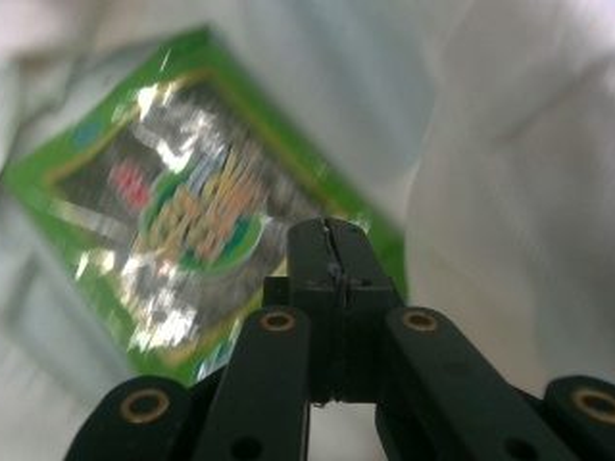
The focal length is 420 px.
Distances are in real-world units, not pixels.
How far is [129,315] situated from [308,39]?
4.58 inches

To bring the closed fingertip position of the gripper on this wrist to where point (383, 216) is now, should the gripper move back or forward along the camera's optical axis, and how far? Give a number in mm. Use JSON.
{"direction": "forward", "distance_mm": 52}

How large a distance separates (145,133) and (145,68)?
32 millimetres

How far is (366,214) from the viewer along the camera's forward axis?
0.164 meters

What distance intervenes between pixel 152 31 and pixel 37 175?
0.262 ft

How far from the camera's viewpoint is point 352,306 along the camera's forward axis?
0.079 meters

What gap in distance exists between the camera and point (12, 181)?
0.526ft

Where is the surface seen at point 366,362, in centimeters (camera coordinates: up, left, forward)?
(-2.5, -1.1, 8.0)

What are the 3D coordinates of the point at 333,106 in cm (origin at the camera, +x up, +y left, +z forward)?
(4.4, -0.9, 15.0)

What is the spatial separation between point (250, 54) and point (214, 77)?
39 millimetres

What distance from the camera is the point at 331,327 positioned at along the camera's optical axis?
80mm

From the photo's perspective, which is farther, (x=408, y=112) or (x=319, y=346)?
(x=408, y=112)

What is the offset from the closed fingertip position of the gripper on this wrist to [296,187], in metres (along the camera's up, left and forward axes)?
(0.024, 0.008, 0.056)

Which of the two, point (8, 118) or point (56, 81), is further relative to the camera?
point (56, 81)

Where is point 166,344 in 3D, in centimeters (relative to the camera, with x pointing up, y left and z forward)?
(-4.1, 5.1, 14.8)

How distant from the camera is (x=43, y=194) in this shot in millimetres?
161

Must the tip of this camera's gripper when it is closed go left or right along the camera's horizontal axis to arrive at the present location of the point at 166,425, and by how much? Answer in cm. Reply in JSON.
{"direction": "left", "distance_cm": 2.1}

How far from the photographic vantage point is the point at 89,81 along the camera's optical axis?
0.198 meters

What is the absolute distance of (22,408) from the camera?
0.436ft

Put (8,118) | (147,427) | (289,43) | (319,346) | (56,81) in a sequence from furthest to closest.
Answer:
(56,81) > (8,118) > (289,43) > (319,346) > (147,427)

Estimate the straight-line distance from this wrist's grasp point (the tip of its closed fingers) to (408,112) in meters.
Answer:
0.063

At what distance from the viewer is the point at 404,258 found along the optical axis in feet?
0.533

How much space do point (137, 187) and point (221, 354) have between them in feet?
0.246

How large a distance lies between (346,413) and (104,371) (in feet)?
0.320

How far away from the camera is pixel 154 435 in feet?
0.162

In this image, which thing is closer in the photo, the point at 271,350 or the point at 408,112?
the point at 271,350

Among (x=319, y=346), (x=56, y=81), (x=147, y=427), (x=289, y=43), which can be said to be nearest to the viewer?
(x=147, y=427)
